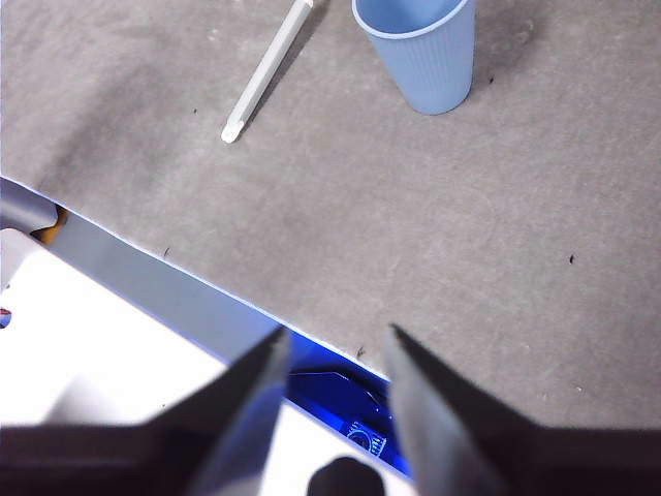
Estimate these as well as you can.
Operator: quick one: wrist camera frame, up or down for the fingers to point at the cup
Robot: up
